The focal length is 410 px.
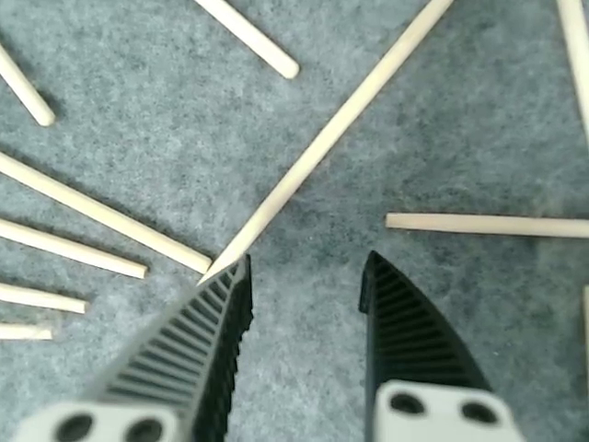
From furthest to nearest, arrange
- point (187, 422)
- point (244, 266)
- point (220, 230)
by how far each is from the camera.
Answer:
point (220, 230), point (244, 266), point (187, 422)

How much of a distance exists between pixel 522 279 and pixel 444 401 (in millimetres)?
84

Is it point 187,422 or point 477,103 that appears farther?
point 477,103

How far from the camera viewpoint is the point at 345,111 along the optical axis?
131 millimetres

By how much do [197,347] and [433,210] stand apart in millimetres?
87

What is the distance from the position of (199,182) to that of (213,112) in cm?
2.4

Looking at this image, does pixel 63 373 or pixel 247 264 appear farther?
pixel 63 373

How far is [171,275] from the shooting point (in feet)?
0.48

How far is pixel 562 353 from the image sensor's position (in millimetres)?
140

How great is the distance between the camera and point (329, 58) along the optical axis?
0.13m

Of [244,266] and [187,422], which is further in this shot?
[244,266]

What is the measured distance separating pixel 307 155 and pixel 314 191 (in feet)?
0.04

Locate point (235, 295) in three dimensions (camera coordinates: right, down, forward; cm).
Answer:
(-1.5, 1.9, 11.0)

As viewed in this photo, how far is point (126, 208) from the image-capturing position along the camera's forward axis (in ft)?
0.47

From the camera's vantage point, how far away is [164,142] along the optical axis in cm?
14.0

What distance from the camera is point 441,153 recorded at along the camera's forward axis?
0.13 meters

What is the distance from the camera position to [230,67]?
0.444 ft

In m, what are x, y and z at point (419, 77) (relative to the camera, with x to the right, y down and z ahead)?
(0.040, -0.046, 0.131)

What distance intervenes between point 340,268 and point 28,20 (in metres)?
0.13

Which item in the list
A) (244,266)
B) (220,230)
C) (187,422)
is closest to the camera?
(187,422)

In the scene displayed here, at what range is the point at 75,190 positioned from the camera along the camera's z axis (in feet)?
0.47

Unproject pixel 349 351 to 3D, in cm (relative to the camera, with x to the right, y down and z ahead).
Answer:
(1.9, 4.5, 14.5)

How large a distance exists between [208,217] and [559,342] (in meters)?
0.12
